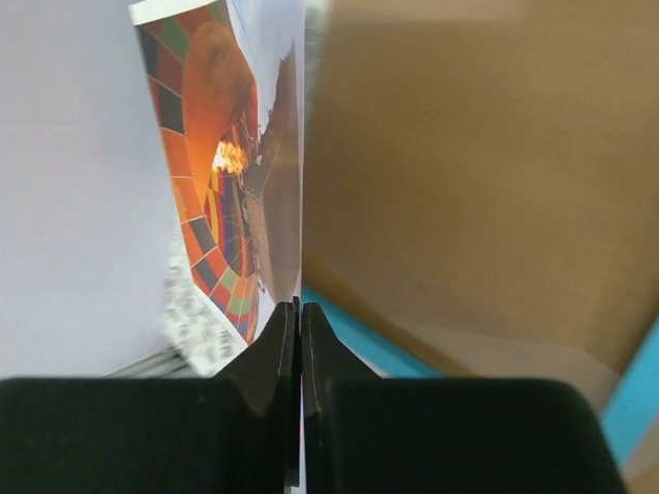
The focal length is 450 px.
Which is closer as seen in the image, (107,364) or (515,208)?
(515,208)

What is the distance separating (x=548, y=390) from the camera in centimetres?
3.5

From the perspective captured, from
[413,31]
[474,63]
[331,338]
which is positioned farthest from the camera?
[413,31]

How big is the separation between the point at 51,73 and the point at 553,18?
41.7 centimetres

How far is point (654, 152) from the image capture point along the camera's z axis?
238 millimetres

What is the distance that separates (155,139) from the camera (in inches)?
20.87

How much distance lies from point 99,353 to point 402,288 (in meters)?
0.47

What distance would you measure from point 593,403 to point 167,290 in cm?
54.0

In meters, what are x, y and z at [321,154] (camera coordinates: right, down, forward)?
(-0.008, -0.080, 0.388)

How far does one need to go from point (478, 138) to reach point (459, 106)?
25mm

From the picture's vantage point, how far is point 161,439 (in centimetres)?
3.1

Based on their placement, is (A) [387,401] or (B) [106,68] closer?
(A) [387,401]

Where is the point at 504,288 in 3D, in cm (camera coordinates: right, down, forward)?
(11.7, 2.8, 30.7)

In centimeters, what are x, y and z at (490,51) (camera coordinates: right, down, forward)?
(9.9, -12.0, 28.1)

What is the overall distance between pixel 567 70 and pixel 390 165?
13.0cm

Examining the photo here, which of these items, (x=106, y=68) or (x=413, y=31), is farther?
(x=106, y=68)

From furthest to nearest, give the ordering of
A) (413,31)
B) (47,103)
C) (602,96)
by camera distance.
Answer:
(47,103), (413,31), (602,96)

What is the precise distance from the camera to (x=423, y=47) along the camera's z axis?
1.011 feet

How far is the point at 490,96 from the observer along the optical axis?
286mm

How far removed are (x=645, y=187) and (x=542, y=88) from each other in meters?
0.08

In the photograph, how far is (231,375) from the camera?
0.272ft

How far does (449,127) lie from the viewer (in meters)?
0.31

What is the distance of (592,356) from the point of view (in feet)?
0.92
